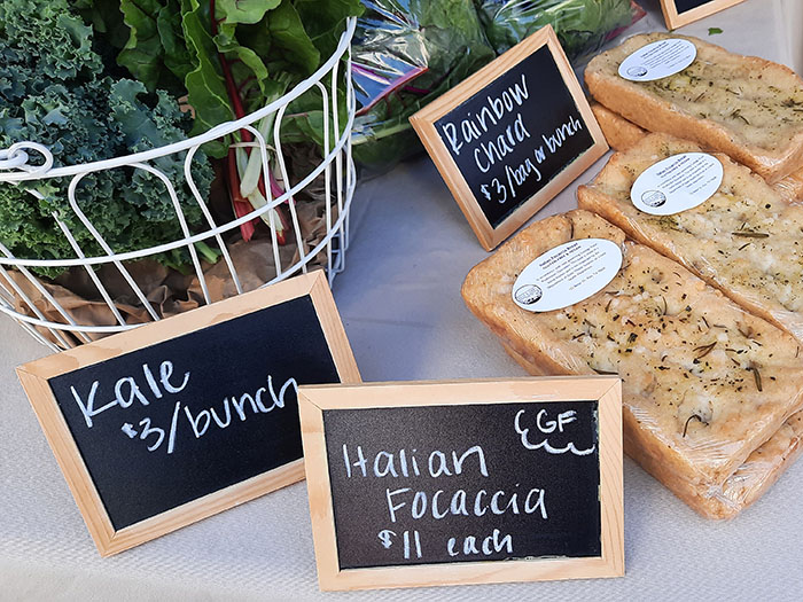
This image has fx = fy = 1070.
> How wide is the plastic-wrapped bread seen at (652, 349), for grasping purposes? Give it in centimetres. No need to be exact. Digits only.
11
> how long is the chalkboard sign seen at (187, 409)
Give it in centimetres. No need to be exact. Digits only.
18
> What is the real-world size of the printed ingredient label seen at (567, 274) at its longest? Give it in centimetres. No need to be exact. Digits only.
7
> Actual length of the wooden sign frame seen at (154, 336), please. Give it in centimetres. No need to be exact. Digits only.
18
